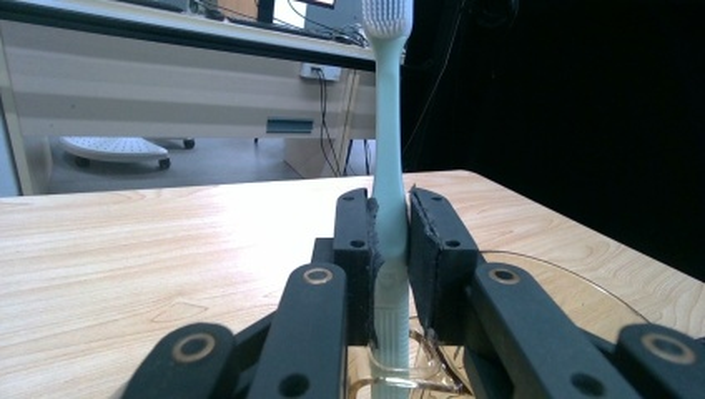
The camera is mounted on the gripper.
Give the depth of the point at (654, 77) relative to the camera. Measure in cm.
Approx. 92.5 cm
Camera distance of the point at (100, 236)? Measure in cm.
Approx. 27.3 cm
How much more distant from the viewpoint is the point at (346, 88) than the point at (386, 220)? Measure in cm.
Approx. 142.1 cm
is the camera less than 300 cm away from the point at (142, 185)
Yes
Could you work out the distance between the point at (142, 290) and the point at (386, 220)? Measure in cm.
Approx. 20.2 cm
Which is nearer to the camera, would you say: the point at (142, 290) or the point at (363, 97)?
The point at (142, 290)
